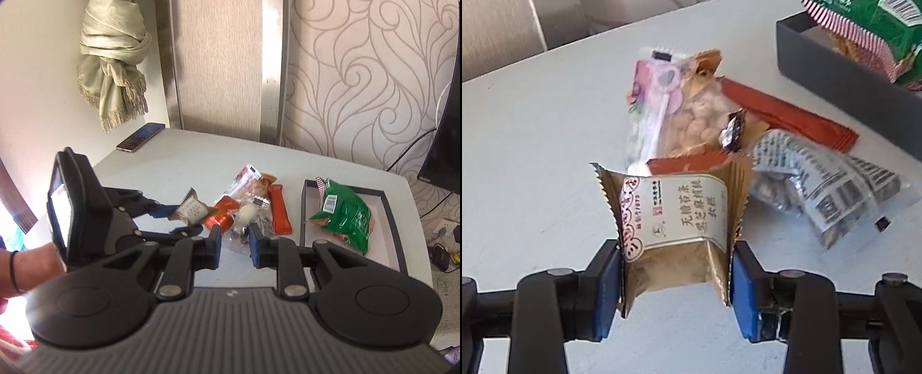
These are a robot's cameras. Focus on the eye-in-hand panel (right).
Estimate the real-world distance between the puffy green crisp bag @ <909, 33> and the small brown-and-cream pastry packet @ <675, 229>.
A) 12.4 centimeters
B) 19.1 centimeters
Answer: B
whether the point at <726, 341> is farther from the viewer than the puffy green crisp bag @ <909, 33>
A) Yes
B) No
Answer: B
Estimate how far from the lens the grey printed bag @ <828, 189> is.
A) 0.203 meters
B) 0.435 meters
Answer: A
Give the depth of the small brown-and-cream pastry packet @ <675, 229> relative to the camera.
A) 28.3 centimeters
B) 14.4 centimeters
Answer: B
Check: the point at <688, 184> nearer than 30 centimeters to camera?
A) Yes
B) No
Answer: A
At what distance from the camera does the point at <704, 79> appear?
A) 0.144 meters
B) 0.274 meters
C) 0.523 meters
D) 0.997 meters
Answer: B
